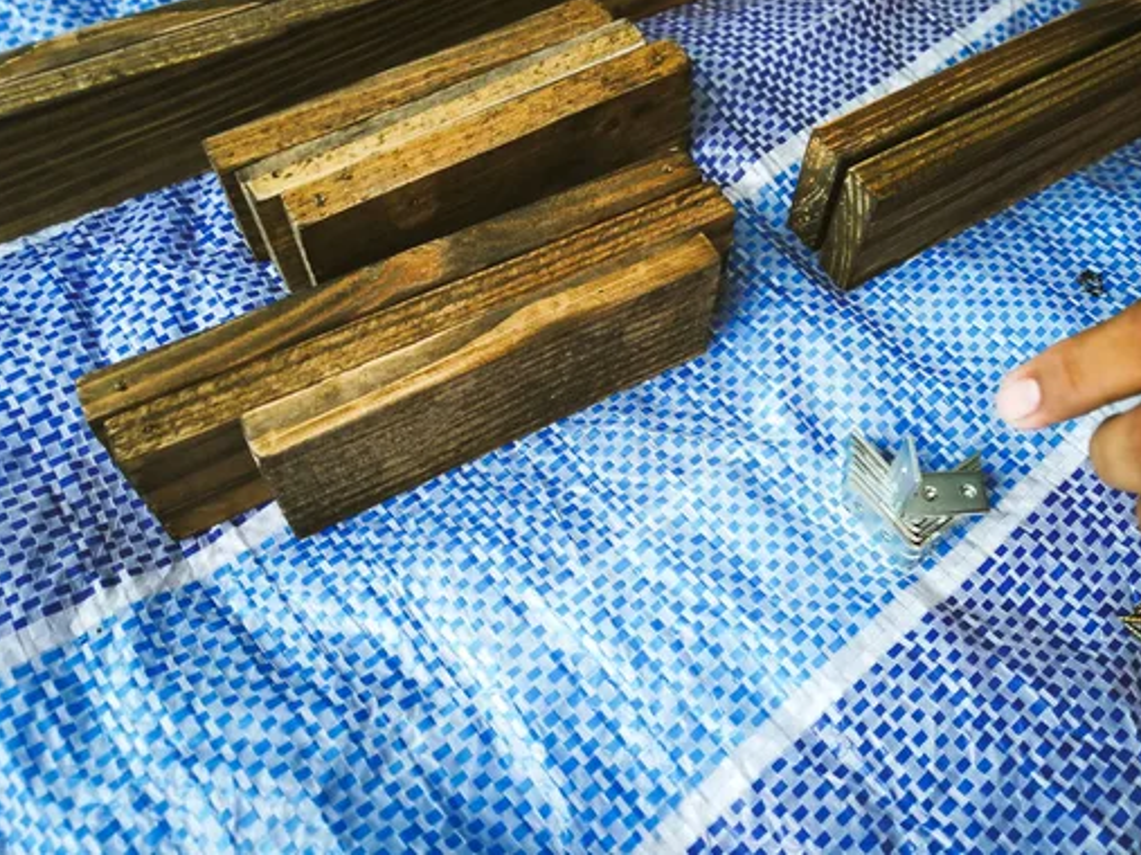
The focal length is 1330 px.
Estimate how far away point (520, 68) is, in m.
0.506
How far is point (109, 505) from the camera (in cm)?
47.1
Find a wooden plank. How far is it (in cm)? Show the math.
Location: (286, 370)
Edge pixels: (124, 469), (714, 190)
Span in the image = √((714 − 124)² + (469 − 190)²) = 653 px
True span ≈ 22.0 cm
Depth = focal length × true span ÷ span in the image = 1330 × 22.0 ÷ 653 = 44.8 cm
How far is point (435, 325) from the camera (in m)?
0.457
